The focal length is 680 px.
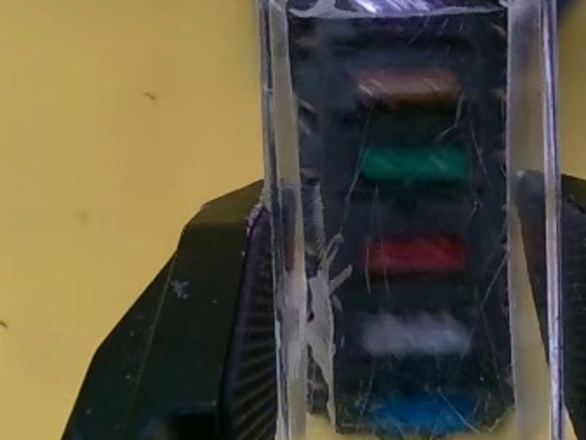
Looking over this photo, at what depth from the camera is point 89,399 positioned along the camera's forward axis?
6.5 cm

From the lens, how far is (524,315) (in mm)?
94

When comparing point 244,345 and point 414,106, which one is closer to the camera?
point 244,345

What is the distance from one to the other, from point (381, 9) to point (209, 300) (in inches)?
1.84

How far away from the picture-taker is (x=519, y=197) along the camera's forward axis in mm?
93

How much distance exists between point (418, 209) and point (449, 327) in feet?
0.056

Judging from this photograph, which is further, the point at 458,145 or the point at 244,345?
the point at 458,145

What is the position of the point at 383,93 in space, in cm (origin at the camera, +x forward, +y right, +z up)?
(9.3, 1.3, 1.8)

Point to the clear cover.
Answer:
(409, 265)

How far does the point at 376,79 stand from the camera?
0.093 m

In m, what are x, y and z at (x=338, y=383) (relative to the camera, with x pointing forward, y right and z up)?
(0.101, 0.007, -0.023)

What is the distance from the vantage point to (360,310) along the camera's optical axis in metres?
0.098

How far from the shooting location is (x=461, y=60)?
0.299 feet

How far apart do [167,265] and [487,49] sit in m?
0.051

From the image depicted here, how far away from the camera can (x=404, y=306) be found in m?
0.097

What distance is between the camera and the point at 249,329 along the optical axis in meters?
0.070

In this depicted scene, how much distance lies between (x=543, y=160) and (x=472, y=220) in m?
0.013

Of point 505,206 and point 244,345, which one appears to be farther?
point 505,206
